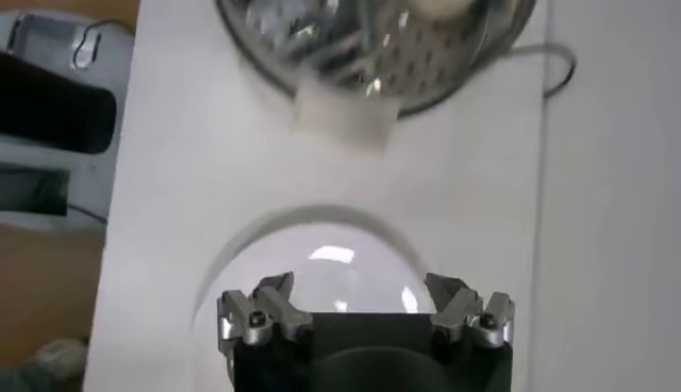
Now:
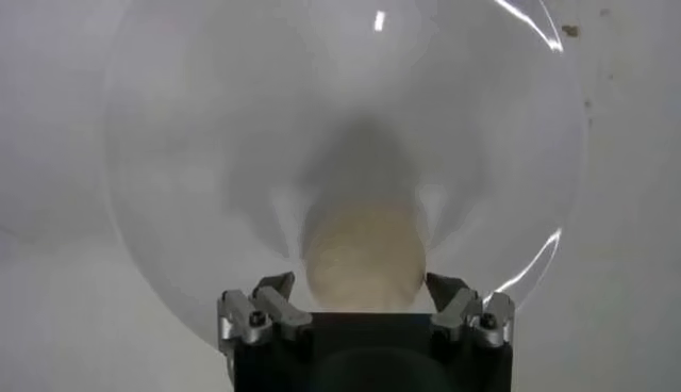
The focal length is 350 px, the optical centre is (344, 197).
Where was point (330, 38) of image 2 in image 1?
[314, 283]
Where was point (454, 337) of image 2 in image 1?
on the gripper
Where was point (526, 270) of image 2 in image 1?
out of view
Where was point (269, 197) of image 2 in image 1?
hidden
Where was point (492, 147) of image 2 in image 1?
hidden
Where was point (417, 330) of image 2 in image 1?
on the gripper
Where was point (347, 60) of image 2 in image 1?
[322, 294]
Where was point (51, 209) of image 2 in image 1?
[150, 361]
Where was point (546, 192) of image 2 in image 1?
hidden
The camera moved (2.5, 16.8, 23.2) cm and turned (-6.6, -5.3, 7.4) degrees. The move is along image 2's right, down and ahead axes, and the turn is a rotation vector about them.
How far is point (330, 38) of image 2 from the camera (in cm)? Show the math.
Match in image 1: (314, 283)
Lens distortion: small
With the camera's turn undone = (314, 283) rotated by (6.6, 5.3, -7.4) degrees = (355, 242)
Shift in y = 242 - 38 = 204 px
Pixels from centre = 242 - 197 = 45 px
Depth = (focal length * move down - pixels from centre * move ahead) / shift = (350 * 16.8 - 45 * 23.2) / 204 = (5880 - 1044) / 204 = 4836 / 204 = 23.7 cm
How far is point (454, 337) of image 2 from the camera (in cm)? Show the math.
Match in image 1: it moves with the camera, so can't triangulate
Estimated depth: about 14.4 cm
